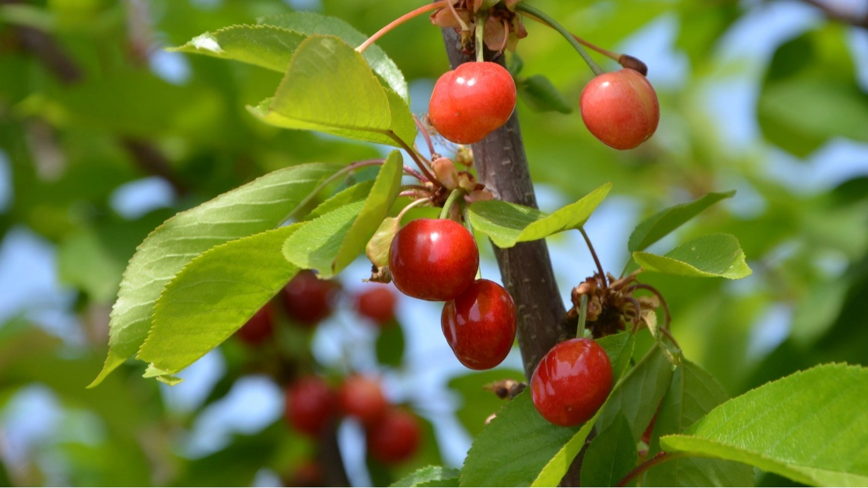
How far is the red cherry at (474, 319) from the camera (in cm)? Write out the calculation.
Edge pixels: (479, 278), (478, 370)
Physical span ≈ 2.1 cm
Span in the image = √((479 − 478)² + (370 − 278)²) = 92 px
Focal length ≈ 3330 px
Distance = focal length × physical span ÷ span in the image = 3330 × 2.1 ÷ 92 = 76.0 cm
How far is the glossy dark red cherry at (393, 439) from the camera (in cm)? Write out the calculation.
Edge pixels: (393, 406), (393, 464)
Physical span ≈ 2.1 cm
Span in the image = 464 − 406 = 58 px
Distance = focal length × physical span ÷ span in the image = 3330 × 2.1 ÷ 58 = 120.6 cm
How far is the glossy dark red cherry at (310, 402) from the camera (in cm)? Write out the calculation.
Edge pixels: (311, 375), (311, 436)
Physical span ≈ 2.2 cm
Span in the image = 436 − 375 = 61 px
Distance = focal length × physical span ÷ span in the image = 3330 × 2.2 ÷ 61 = 120.1 cm
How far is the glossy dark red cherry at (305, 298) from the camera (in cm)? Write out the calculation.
Edge pixels: (283, 288), (332, 311)
Physical span ≈ 2.1 cm
Span in the image = √((332 − 283)² + (311 − 288)²) = 54 px
Distance = focal length × physical span ÷ span in the image = 3330 × 2.1 ÷ 54 = 129.5 cm
